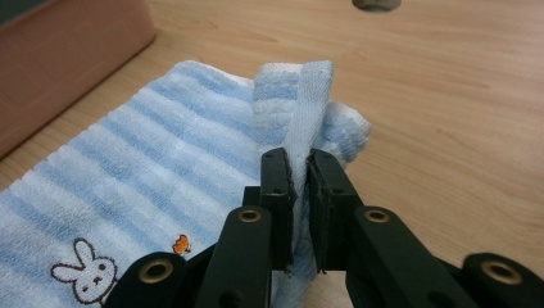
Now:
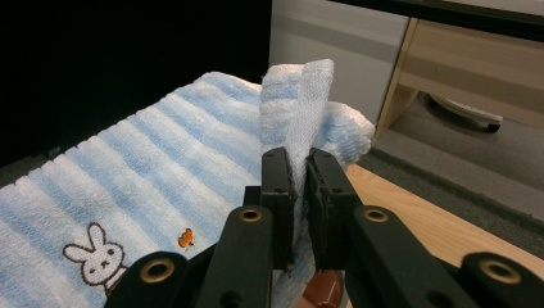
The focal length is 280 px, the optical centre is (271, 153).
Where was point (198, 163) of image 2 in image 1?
moved
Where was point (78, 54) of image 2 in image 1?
out of view
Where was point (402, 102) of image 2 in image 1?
out of view
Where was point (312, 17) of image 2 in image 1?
out of view
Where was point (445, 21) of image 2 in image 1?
out of view
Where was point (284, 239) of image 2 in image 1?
on the gripper
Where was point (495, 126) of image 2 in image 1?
out of view
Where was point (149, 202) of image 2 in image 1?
moved
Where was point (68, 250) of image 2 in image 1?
moved
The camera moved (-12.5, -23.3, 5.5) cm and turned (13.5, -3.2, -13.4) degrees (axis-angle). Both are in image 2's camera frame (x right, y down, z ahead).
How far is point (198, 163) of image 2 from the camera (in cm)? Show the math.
In image 1: it moved, so can't triangulate
Depth ≈ 16.1 cm
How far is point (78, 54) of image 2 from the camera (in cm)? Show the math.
In image 1: out of view, so can't triangulate
Depth ≈ 100.8 cm
